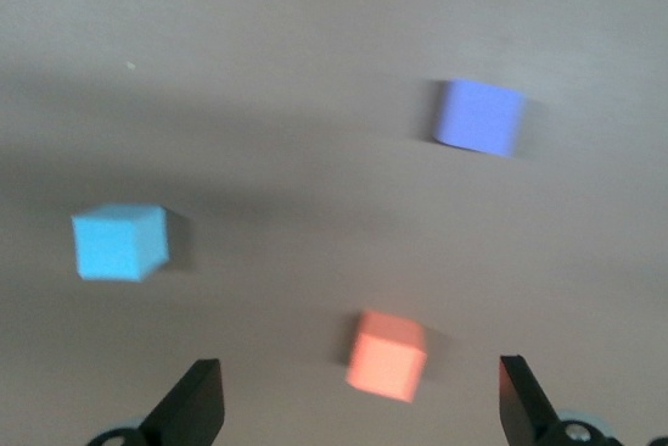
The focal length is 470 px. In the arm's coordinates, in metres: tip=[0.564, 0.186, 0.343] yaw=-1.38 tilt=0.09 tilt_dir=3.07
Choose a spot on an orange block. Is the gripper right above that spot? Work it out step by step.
Orange block: pixel (387, 356)
Where the gripper would land: (386, 186)
Gap right in the picture ≈ 0.000 m
Gap up in the picture ≈ -0.166 m
Picture right, in the arm's axes = (cos(yaw), sin(yaw)) = (cos(-1.38), sin(-1.38)) = (0.190, -0.982)
Picture up, in the arm's axes = (-sin(yaw), cos(yaw)) = (0.982, 0.190)
Move = gap right × picture right + gap up × picture up = 0.000 × (0.190, -0.982) + (-0.166) × (0.982, 0.190) = (-0.163, -0.032) m
New position = tip + move = (0.564, 0.186) + (-0.163, -0.032) = (0.401, 0.154) m
Distance to move = √((-0.163)² + (-0.032)²) = 0.166 m
Lined up (within 0.02 m)? 0.166 ≥ 0.02, so no
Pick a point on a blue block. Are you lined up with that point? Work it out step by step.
Blue block: pixel (119, 238)
Where the gripper would land: (386, 186)
Gap right in the picture ≈ -0.255 m
Gap up in the picture ≈ -0.035 m
Picture right, in the arm's axes = (cos(yaw), sin(yaw)) = (cos(-1.38), sin(-1.38)) = (0.190, -0.982)
Picture up, in the arm's axes = (-sin(yaw), cos(yaw)) = (0.982, 0.190)
Move = gap right × picture right + gap up × picture up = -0.255 × (0.190, -0.982) + (-0.035) × (0.982, 0.190) = (-0.083, 0.244) m
New position = tip + move = (0.564, 0.186) + (-0.083, 0.244) = (0.481, 0.430) m
Distance to move = √((-0.083)² + 0.244²) = 0.258 m
Lined up (within 0.02 m)? 0.258 ≥ 0.02, so no
